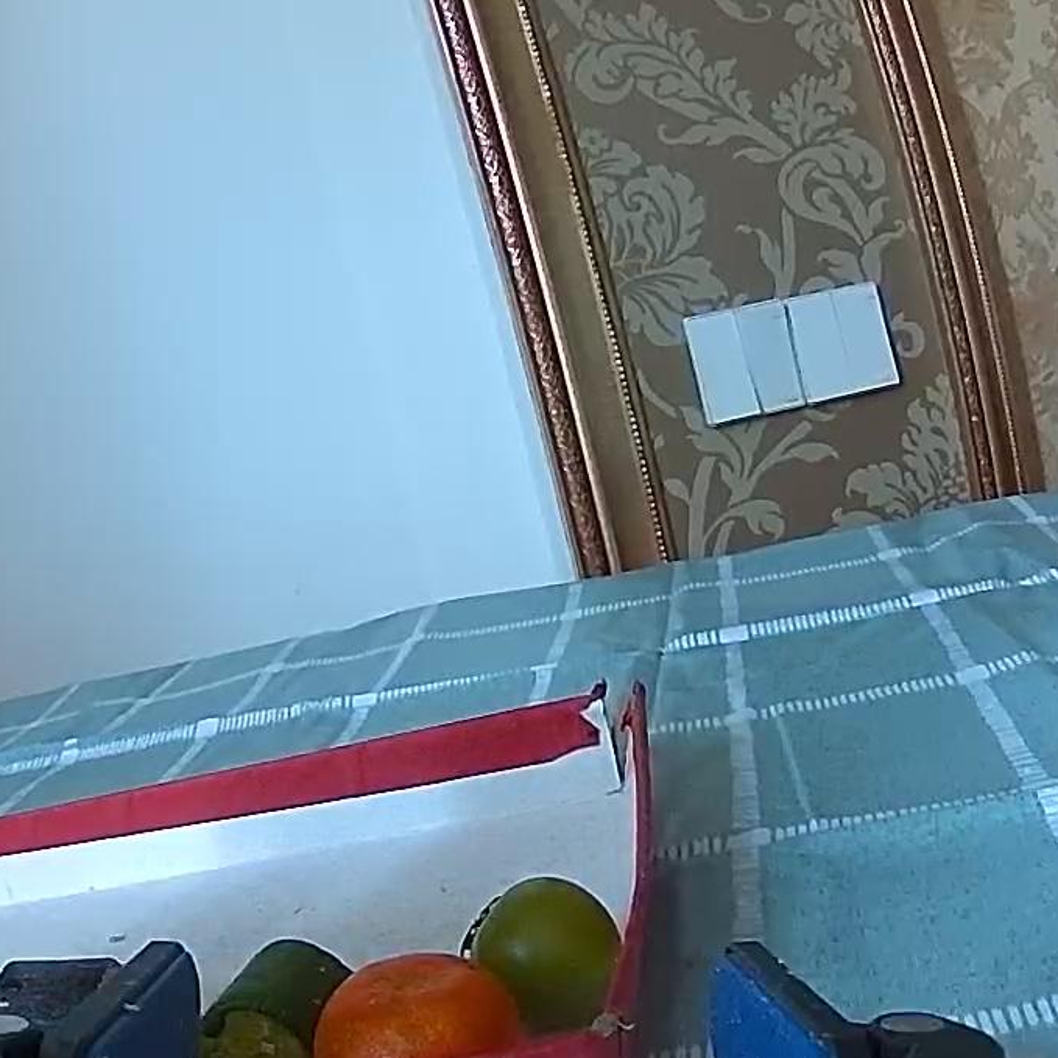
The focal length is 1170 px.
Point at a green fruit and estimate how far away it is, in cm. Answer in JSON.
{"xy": [541, 938], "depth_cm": 25.3}
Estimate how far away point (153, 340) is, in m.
0.94
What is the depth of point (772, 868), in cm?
31.0
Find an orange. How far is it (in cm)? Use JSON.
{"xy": [402, 1015], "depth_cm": 22.7}
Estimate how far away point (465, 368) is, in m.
0.96
